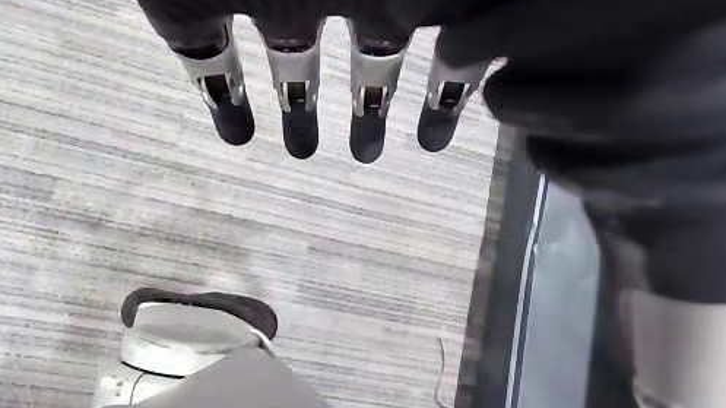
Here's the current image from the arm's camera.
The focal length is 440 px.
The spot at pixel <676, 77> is 0.559m above the floor.
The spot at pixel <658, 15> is 0.562m above the floor.
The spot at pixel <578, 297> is 0.121m above the floor.
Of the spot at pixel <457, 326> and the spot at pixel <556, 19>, the spot at pixel <457, 326> is lower.
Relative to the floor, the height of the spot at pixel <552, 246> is 0.124m.
